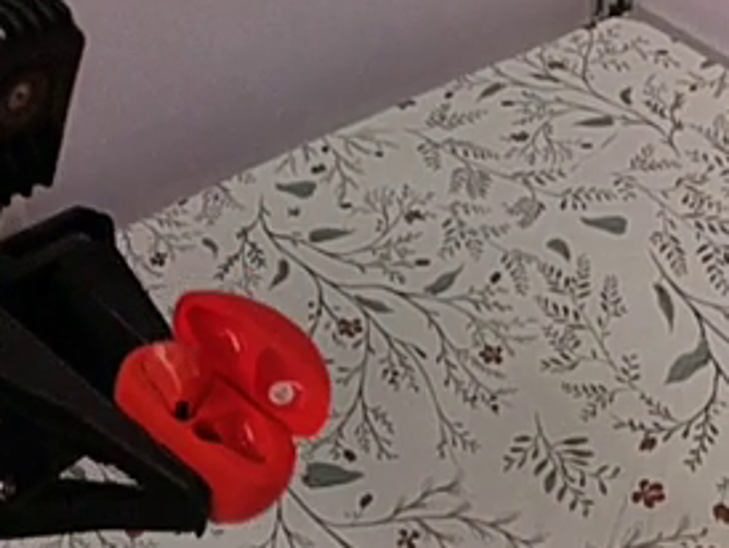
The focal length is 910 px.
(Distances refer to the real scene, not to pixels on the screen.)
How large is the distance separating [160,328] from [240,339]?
0.113ft

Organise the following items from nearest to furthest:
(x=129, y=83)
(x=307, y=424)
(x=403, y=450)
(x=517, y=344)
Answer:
(x=307, y=424) < (x=403, y=450) < (x=517, y=344) < (x=129, y=83)

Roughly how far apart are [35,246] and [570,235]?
401 mm

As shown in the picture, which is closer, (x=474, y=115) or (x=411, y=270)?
(x=411, y=270)

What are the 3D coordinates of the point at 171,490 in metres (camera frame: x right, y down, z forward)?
(-0.045, 0.049, 0.201)

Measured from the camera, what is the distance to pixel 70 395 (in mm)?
208

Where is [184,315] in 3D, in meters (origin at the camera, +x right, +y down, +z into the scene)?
(-0.044, 0.010, 0.218)

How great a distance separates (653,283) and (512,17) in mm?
370

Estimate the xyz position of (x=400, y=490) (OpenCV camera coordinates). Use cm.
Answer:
(1.7, 11.3, 46.6)

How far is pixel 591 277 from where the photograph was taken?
0.552 m

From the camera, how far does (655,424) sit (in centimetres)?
46.6

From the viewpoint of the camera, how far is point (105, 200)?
72.1 centimetres

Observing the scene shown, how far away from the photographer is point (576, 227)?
1.926 ft

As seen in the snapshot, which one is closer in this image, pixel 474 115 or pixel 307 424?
pixel 307 424

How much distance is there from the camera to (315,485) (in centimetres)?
47.6

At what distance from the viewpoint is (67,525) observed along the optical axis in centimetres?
22.5

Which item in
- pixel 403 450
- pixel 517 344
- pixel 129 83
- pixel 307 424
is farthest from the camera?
pixel 129 83

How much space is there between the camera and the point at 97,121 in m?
0.680

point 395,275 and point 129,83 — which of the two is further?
point 129,83

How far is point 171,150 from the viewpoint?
28.58 inches

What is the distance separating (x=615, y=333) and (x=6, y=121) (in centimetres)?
39.7

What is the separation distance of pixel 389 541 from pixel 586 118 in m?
0.379

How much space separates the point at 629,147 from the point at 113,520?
20.42 inches
